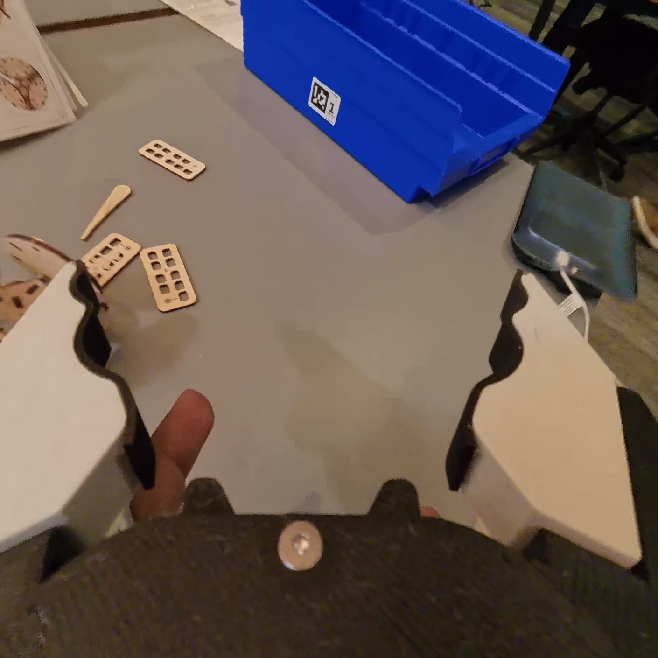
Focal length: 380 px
How far is point (521, 313) from me, looking through this camera? Use m. Digits only.
Answer: 0.10
Point (336, 248) is how far from the camera? Use m. Digits only.
Answer: 0.31
Going by depth from the camera, is point (98, 653) the nearer one relative to point (359, 479)? True or false?
Answer: True.
In terms of depth, which comes first from the camera: point (11, 424) or point (147, 414)?
Answer: point (11, 424)
distance point (359, 479) and point (147, 414)
Use m. Digits only.
Answer: 0.12
Please give distance of point (336, 248) from point (11, 424). Use m. Digits only.
Answer: 0.26
Between point (98, 653) and point (521, 313), what's the distance? Use m. Digits only.
Answer: 0.10
